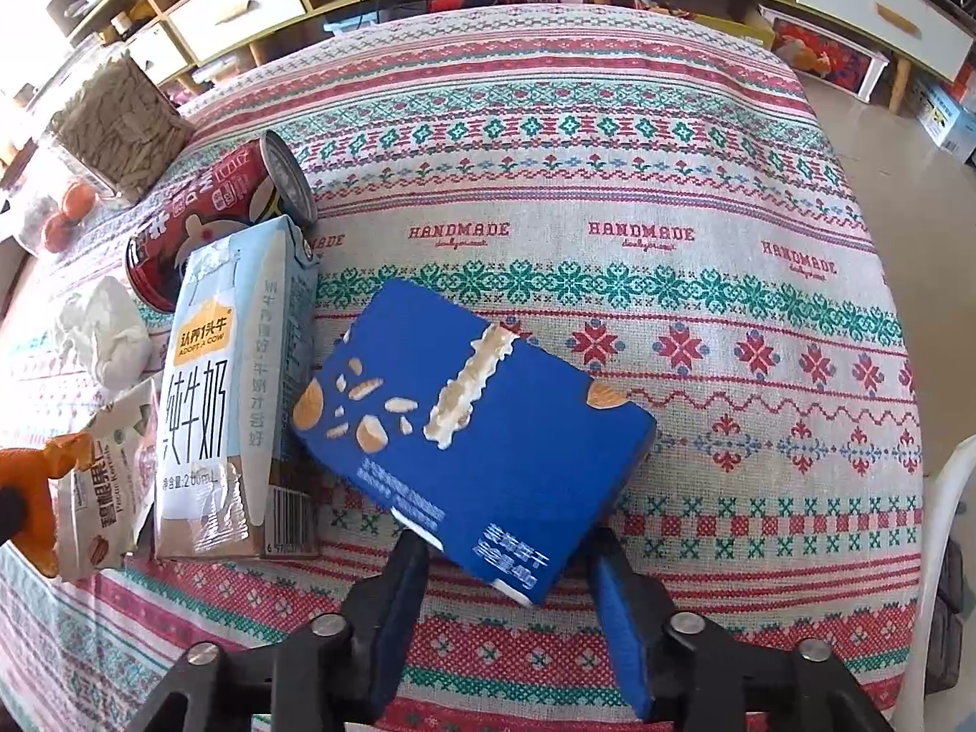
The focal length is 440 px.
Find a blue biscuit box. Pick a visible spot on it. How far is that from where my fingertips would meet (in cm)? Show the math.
Where the fingertips would meet: pixel (512, 550), depth ≈ 12.9 cm
Blue biscuit box: pixel (477, 440), depth ≈ 11.0 cm
Ahead = object depth − fingertip depth = 11.0 − 12.9 = -1.9 cm
Right of the fingertips ≈ -0.9 cm
Down from the fingertips ≈ -3.4 cm
Distance = √(ahead² + right² + down²) = √((-1.9)² + (-0.9)² + (-3.4)²) = 4.0 cm
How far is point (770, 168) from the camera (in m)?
0.16
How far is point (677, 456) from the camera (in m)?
0.13
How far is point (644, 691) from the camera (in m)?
0.07
